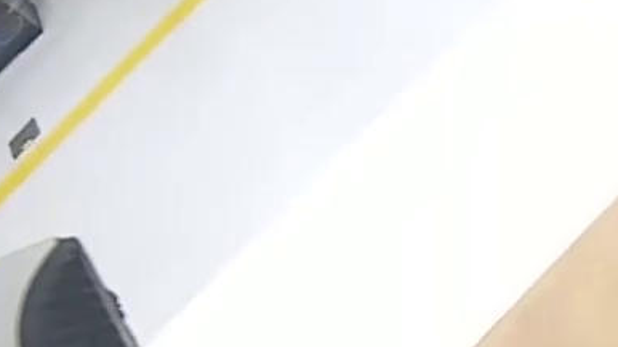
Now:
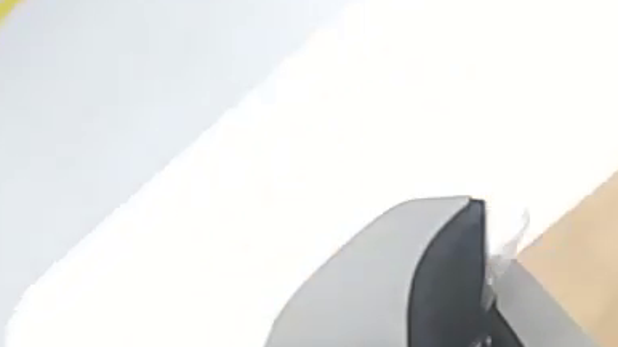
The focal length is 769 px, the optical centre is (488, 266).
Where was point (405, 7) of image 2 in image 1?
[326, 211]
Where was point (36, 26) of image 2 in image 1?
out of view
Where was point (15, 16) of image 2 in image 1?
out of view
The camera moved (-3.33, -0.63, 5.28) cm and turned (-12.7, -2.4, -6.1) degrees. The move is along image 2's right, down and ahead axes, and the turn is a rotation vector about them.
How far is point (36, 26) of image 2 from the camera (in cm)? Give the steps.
Match in image 1: out of view, so can't triangulate
Estimated depth ≈ 199.6 cm
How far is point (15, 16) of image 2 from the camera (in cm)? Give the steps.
Match in image 1: out of view, so can't triangulate
Estimated depth ≈ 205.4 cm
